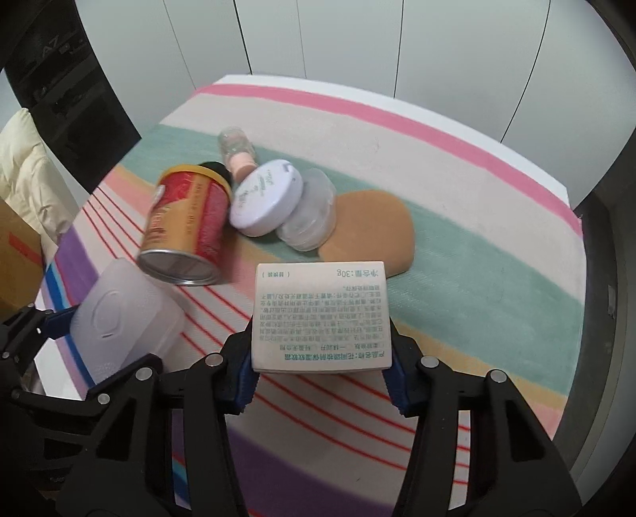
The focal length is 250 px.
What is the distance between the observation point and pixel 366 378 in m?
0.122

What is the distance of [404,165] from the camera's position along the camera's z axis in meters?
0.189

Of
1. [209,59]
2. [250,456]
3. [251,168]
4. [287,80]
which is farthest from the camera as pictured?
[209,59]

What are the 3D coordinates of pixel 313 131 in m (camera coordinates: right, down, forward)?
(-0.006, -0.114, 0.216)

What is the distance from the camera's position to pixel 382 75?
78.1 centimetres

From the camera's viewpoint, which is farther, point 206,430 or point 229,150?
point 229,150

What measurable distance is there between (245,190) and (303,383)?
13.0cm

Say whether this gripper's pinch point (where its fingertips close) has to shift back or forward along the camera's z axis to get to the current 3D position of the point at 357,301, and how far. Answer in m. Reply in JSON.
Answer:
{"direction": "back", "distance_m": 0.041}

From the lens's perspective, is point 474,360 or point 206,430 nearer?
point 206,430

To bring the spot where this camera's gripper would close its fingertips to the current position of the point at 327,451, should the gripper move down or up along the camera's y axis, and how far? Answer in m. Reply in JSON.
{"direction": "down", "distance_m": 0.075}

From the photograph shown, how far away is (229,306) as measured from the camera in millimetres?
145

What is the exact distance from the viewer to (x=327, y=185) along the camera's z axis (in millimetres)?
154

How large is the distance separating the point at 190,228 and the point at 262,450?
134mm

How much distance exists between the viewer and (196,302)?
14.7 centimetres

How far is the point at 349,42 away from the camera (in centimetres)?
71.9

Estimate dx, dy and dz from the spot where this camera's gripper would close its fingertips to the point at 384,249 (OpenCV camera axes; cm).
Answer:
(3.7, -3.7, 0.9)

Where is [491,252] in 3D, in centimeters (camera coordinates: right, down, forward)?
(12.6, 0.1, 14.8)

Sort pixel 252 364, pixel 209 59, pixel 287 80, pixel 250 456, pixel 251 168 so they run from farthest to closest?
pixel 209 59, pixel 287 80, pixel 251 168, pixel 250 456, pixel 252 364

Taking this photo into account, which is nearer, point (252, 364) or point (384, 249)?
point (252, 364)

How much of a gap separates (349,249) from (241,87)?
0.306 metres

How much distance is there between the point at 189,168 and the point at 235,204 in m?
0.043

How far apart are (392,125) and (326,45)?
0.946m

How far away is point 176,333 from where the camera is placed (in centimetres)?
12.4

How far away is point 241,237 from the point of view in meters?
0.167

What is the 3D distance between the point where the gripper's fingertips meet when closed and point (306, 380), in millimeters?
38

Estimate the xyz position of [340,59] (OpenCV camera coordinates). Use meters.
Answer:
(0.089, -0.825, 0.815)

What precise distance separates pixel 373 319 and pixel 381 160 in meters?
0.151
